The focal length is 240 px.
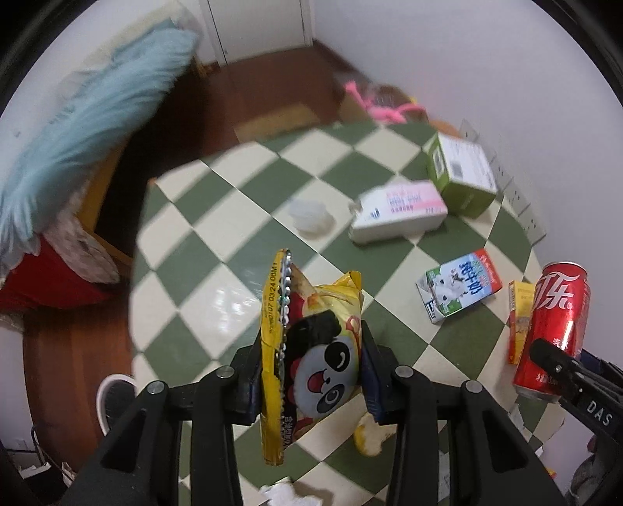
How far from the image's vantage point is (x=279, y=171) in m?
0.311

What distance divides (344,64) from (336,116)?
2.313 feet

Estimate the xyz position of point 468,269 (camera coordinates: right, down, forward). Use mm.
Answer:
(156, 5, 206)

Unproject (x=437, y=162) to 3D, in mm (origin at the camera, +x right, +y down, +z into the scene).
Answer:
(156, -129, 254)

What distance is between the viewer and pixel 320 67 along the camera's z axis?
50.67 inches

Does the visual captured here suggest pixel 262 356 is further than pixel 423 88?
No

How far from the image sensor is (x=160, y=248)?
0.915 feet

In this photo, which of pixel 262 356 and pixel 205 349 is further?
pixel 205 349

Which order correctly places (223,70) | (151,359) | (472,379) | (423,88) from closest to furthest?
(472,379), (151,359), (423,88), (223,70)

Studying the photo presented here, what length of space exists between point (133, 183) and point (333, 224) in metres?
1.233

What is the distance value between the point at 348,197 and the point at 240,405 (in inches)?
10.38

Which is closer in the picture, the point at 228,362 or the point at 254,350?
the point at 254,350

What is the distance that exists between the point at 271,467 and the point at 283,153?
0.400 metres

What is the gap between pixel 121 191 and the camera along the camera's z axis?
3.019ft

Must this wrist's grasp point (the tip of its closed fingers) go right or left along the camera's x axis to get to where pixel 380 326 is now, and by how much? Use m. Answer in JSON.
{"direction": "right", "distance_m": 0.066}

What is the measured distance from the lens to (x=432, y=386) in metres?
0.066

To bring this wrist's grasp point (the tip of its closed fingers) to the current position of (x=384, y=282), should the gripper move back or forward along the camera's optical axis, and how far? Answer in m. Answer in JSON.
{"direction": "forward", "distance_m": 0.112}

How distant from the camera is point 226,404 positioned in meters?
0.065

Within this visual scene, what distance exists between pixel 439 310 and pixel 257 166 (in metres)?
0.296

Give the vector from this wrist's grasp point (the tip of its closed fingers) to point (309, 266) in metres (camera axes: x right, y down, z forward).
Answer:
(-0.005, -0.032, 0.125)

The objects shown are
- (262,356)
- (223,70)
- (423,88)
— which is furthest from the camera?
(223,70)

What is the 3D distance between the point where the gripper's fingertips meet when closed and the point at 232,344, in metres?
0.139

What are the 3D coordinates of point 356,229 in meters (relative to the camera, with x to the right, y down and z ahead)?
(0.043, -0.035, 0.240)

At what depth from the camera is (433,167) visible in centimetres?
26.8

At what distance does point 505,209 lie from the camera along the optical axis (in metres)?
0.269

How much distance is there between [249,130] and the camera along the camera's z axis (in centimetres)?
68.7

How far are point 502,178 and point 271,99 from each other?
4.011 ft
